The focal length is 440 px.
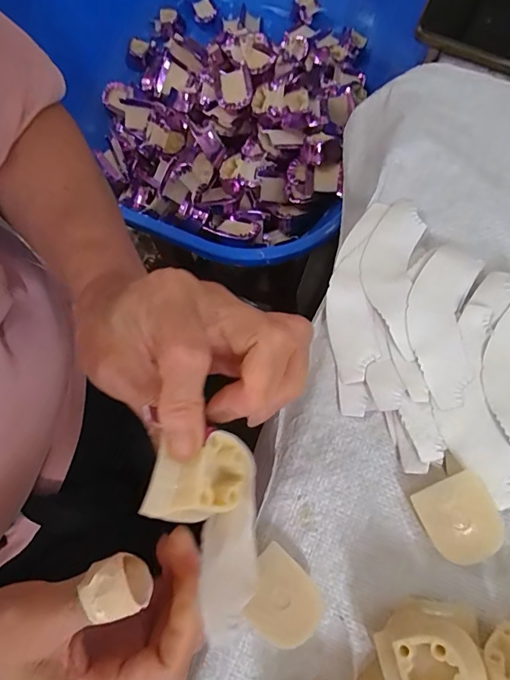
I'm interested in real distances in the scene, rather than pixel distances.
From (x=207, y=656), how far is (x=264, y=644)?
3.4cm

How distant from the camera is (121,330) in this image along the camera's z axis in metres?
0.188

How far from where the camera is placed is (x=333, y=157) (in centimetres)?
45.3

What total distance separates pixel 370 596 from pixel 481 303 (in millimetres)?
189

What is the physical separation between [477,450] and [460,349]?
0.062 meters

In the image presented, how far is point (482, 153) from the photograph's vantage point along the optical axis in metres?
0.328

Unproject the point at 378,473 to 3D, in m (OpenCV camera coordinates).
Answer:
(0.077, 0.084, 0.269)

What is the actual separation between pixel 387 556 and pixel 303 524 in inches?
2.07

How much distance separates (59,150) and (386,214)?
217 mm

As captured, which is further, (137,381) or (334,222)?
(334,222)

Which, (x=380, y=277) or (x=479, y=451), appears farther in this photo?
(x=380, y=277)

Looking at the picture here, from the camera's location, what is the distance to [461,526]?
244 millimetres

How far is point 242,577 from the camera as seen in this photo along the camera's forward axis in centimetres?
16.0

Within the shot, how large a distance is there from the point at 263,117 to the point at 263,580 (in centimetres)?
44.3

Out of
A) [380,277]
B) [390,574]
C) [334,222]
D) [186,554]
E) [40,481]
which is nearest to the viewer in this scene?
[186,554]

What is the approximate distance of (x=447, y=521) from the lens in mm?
247

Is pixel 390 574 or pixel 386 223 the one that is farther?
pixel 386 223

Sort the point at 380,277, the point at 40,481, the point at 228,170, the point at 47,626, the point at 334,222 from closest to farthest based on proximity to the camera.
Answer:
the point at 47,626 < the point at 380,277 < the point at 40,481 < the point at 334,222 < the point at 228,170

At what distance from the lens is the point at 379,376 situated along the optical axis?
0.906 feet

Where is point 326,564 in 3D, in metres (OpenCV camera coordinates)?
(0.042, 0.135, 0.255)

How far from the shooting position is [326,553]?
256mm

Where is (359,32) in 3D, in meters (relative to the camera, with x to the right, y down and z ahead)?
(0.153, -0.447, 0.667)

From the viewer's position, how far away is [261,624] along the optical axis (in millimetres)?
232
